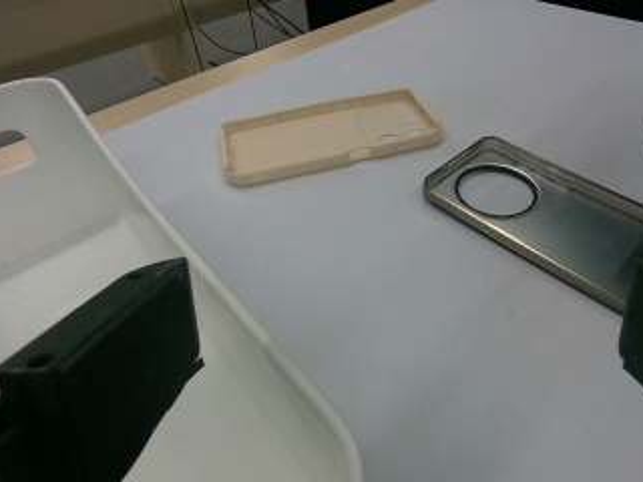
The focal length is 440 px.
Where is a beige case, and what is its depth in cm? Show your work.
Pixel: (322, 135)
Opposite edges: (224, 156), (433, 114)
Size in pixels = sqrt((433 - 224)**2 + (156 - 114)**2) = 213 px
True size ~ 17.1 cm
Depth = focal length * true size / size in pixels = 440 * 17.1 / 213 = 35.3 cm
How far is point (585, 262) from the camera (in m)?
0.247
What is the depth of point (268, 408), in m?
0.191
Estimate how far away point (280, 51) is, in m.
0.546
